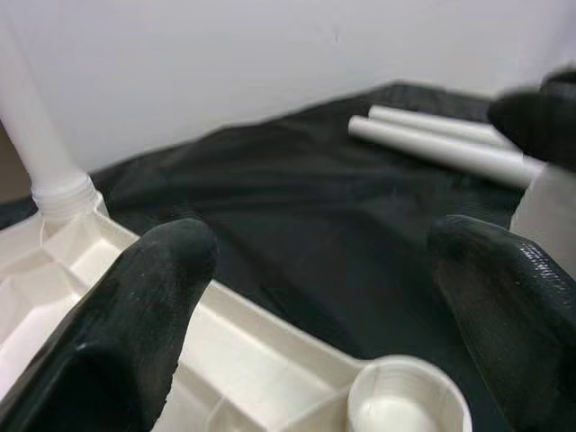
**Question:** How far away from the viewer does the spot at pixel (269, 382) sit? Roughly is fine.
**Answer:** 203 millimetres

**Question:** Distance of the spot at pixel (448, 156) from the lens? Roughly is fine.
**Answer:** 439 millimetres

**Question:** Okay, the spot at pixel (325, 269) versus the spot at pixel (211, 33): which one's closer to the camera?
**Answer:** The spot at pixel (325, 269)

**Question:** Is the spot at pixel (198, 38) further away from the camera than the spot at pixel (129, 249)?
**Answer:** Yes

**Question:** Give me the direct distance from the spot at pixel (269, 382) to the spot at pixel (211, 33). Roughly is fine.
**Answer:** 480 millimetres

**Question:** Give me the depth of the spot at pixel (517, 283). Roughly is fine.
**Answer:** 66 millimetres

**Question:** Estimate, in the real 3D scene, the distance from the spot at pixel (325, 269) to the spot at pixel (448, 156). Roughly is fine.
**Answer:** 242 millimetres

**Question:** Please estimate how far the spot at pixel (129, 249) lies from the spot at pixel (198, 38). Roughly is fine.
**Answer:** 509 millimetres

